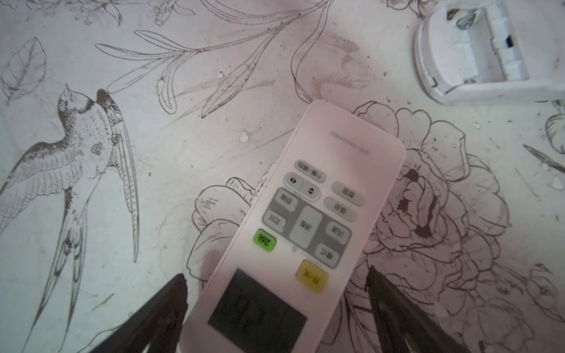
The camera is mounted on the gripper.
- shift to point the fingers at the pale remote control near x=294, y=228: right 0.9 centimetres, then up 2.3 centimetres
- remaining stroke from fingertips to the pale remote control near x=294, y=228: 1.0 centimetres
